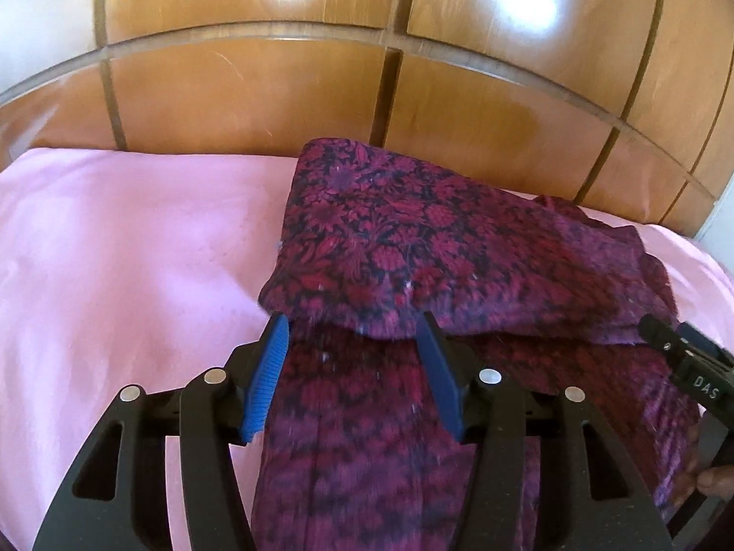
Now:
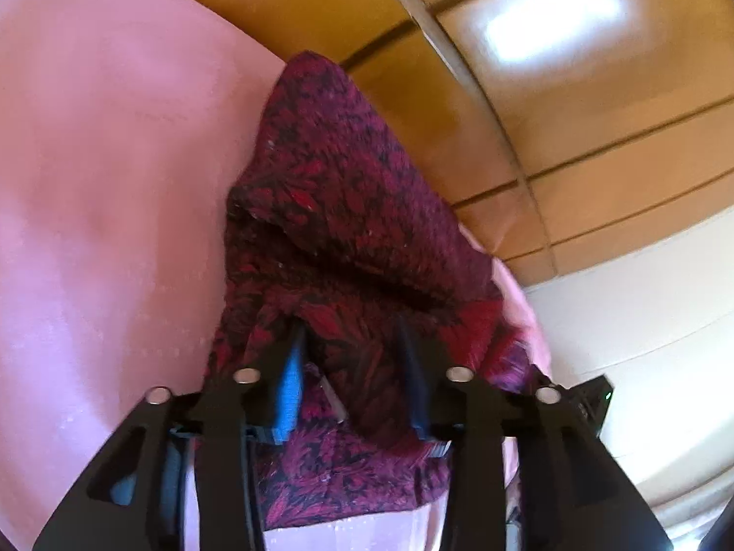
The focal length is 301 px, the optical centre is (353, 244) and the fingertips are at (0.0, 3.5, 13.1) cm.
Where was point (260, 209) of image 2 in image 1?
[279, 308]
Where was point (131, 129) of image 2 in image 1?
[184, 279]
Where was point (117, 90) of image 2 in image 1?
[167, 253]
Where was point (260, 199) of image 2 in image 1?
[274, 299]
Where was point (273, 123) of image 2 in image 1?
[284, 224]
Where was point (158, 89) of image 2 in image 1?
[200, 240]
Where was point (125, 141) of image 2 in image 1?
[181, 289]
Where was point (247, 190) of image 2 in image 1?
[264, 295]
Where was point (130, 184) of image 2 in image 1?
[189, 319]
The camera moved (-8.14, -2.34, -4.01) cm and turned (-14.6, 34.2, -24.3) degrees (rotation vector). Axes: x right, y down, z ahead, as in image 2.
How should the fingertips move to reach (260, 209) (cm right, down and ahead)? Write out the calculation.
Match in image 1: (279, 308)
Lens distortion: small
Without the rotation = (279, 308) rotated by (14.6, -34.2, 24.3) degrees = (12, 138)
Parallax in x = 12 − 260 = -248 px
Pixels from centre = 12 − 353 = -341 px
Depth = (focal length × move right − pixels from centre × move ahead) ÷ parallax = (301 × (-8.14) − (-341) × (-4.01)) ÷ (-248) = (-2450.14 − 1367.41) ÷ (-248) = -3817.55 ÷ (-248) = 15.4 cm
Right of the camera ≈ -5.0 cm
Down from the camera ≈ -1.8 cm
From the fingertips = (right, down, depth) − fingertips = (-5.0, -1.8, 15.4) − (0.0, 3.5, 13.1) = (-5.0, -5.3, 2.3) cm
Is that point where the fingertips would close? no
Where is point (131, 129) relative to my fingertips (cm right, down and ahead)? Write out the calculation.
Match in image 1: (184, 279)
Lens distortion: large, but it mostly cancels out here
Without the rotation = (184, 279) rotated by (14.6, -34.2, 24.3) degrees = (-247, -20)
Parallax in x = -247 − 131 = -378 px
Pixels from centre = -247 − 353 = -600 px
Depth = (focal length × move right − pixels from centre × move ahead) ÷ parallax = (301 × (-8.14) − (-600) × (-4.01)) ÷ (-378) = (-2450.14 − 2406) ÷ (-378) = -4856.14 ÷ (-378) = 12.8 cm
Right of the camera ≈ -12.8 cm
Down from the camera ≈ -6.5 cm
From the fingertips = (right, down, depth) − fingertips = (-12.8, -6.5, 12.8) − (0.0, 3.5, 13.1) = (-12.8, -10.0, -0.3) cm
Is that point where the fingertips would close? no
